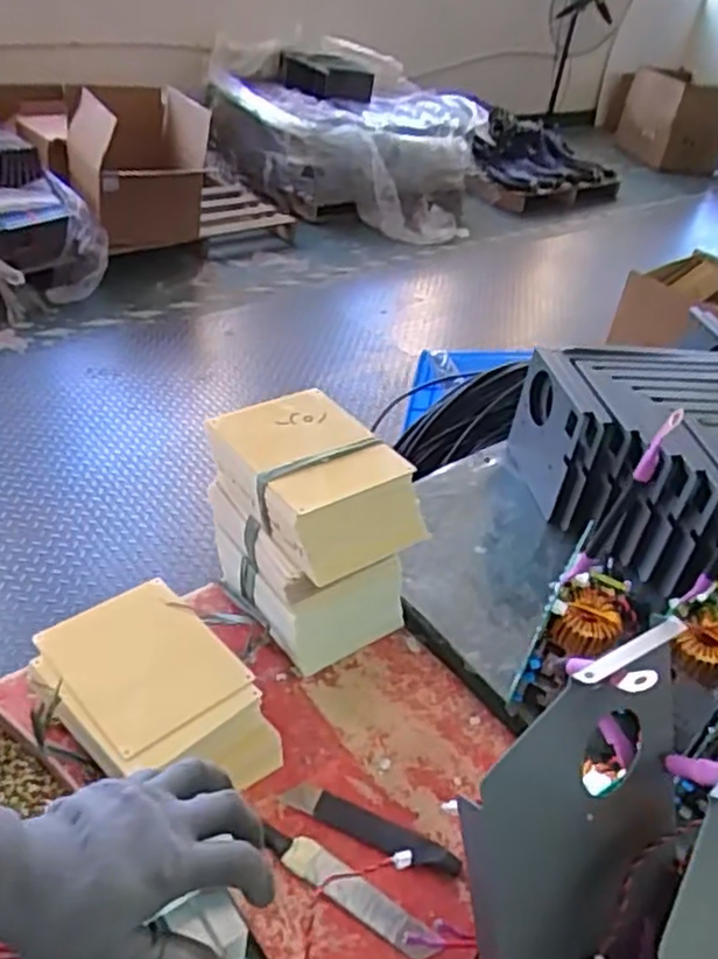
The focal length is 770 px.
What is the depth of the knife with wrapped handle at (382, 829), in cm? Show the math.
Edge pixels: (286, 791), (461, 871)
Actual size ≈ 15.1 cm
Size in the image = sqrt((461 - 286)^2 + (871 - 791)^2) = 192 px
Distance from the camera = focal length * actual size / size in the image = 770 * 15.1 / 192 = 60.6 cm
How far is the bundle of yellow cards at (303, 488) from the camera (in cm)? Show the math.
Edge pixels: (266, 401), (375, 564)
Actual size ≈ 17.6 cm
Size in the image = sqrt((375 - 266)^2 + (564 - 401)^2) = 196 px
Distance from the camera = focal length * actual size / size in the image = 770 * 17.6 / 196 = 69.1 cm
